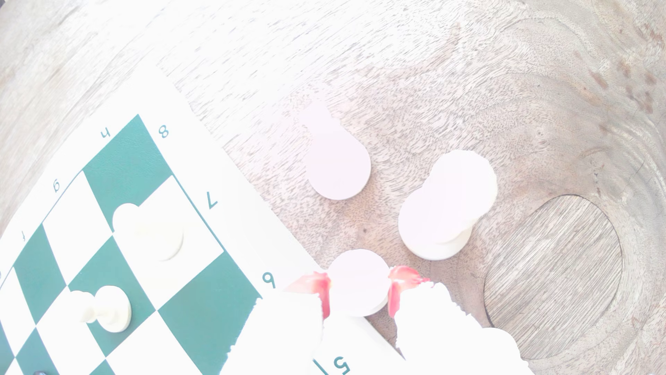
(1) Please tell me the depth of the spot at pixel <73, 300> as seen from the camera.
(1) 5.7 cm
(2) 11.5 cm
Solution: (2) 11.5 cm
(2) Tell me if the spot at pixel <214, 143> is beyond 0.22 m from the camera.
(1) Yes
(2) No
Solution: (2) No
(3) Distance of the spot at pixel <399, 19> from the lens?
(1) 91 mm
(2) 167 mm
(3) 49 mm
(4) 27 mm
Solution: (2) 167 mm
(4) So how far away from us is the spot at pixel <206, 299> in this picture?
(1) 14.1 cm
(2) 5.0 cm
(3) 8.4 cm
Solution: (1) 14.1 cm
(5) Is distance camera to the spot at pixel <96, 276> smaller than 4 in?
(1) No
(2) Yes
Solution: (1) No
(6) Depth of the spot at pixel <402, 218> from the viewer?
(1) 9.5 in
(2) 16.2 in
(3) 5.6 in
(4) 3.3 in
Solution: (3) 5.6 in
